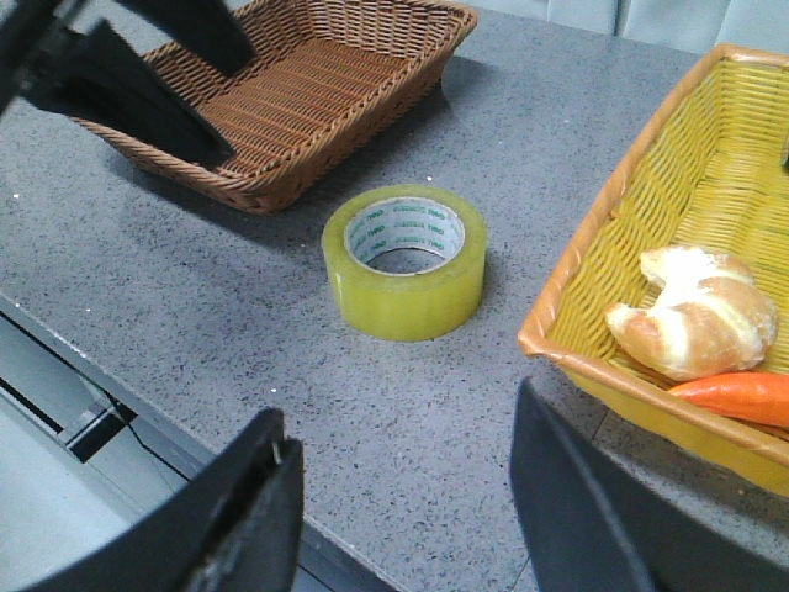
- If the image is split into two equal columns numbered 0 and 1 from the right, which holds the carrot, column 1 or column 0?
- column 0
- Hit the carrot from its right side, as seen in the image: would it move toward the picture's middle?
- yes
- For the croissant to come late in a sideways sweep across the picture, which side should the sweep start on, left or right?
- left
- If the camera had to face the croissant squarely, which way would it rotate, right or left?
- right
